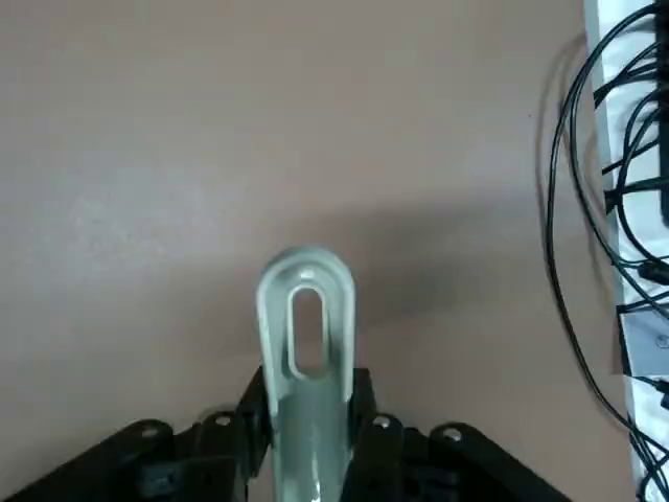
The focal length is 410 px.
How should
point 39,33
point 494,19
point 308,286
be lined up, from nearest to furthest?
point 308,286 < point 39,33 < point 494,19

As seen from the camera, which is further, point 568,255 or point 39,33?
point 568,255

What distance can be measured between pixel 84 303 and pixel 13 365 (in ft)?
0.243

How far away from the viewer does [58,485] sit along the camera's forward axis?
0.084 m

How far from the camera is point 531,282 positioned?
1.288ft

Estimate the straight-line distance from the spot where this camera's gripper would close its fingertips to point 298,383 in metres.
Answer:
0.023

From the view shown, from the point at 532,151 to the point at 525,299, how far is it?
142mm

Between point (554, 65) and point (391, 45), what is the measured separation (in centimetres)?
16.0

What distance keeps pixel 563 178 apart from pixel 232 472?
407 millimetres

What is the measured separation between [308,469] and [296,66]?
0.316m

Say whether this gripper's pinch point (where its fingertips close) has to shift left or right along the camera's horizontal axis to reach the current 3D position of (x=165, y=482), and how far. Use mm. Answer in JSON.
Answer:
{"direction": "left", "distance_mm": 29}

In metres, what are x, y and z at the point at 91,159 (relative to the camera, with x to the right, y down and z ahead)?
(-0.199, -0.079, 0.327)

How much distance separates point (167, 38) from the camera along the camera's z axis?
32.9cm

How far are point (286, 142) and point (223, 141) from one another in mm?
54

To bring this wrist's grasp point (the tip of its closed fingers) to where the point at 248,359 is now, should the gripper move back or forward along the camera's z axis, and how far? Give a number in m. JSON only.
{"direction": "forward", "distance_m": 0.202}

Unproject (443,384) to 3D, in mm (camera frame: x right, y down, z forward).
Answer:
(103, 122, 387)

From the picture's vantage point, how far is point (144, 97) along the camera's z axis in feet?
1.083

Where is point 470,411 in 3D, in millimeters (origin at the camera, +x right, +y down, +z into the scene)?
(131, 151, 393)

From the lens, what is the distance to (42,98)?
12.55 inches

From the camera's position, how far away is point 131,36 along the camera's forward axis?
32.5 centimetres

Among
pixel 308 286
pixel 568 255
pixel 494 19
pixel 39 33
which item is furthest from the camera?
pixel 568 255

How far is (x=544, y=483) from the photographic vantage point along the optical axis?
8.4 centimetres

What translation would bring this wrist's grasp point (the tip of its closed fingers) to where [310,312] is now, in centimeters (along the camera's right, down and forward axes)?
(-1.4, -0.1, 20.7)

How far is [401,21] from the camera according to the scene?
14.03 inches

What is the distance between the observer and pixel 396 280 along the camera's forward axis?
0.373m

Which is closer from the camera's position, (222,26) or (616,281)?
(222,26)

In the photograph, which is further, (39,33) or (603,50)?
(603,50)
